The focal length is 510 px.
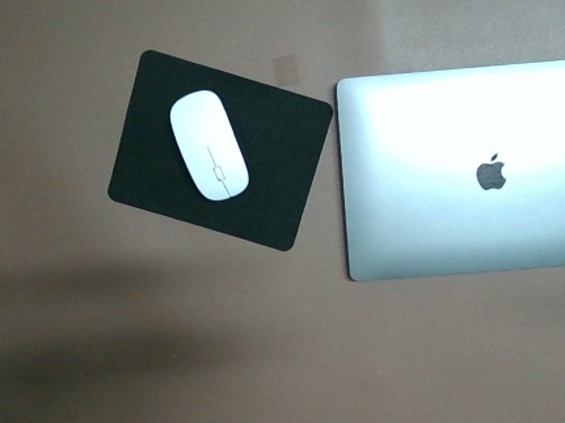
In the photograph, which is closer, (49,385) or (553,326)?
(553,326)

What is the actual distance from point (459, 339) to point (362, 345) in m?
0.107

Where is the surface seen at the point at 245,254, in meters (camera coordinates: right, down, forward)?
(-0.039, 0.047, 0.550)

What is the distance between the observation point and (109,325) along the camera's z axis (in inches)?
22.29

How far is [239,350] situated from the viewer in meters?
0.560

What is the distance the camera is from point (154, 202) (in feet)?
1.802

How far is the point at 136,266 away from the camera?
55.8 centimetres

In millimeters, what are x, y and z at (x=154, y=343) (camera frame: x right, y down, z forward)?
(-144, 149, 565)

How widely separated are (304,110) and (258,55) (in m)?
0.072

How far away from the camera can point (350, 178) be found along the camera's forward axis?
1.736 ft

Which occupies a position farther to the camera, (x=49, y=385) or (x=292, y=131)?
(x=49, y=385)

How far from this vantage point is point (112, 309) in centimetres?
56.4

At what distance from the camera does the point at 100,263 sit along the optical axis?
560mm

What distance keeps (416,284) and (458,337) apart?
76mm

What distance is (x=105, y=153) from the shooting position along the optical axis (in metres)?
0.549

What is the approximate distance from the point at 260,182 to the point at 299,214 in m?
0.053

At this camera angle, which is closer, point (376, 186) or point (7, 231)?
point (376, 186)

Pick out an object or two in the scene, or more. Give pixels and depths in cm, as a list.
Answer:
- silver-grey laptop (492, 168): 51.9 cm
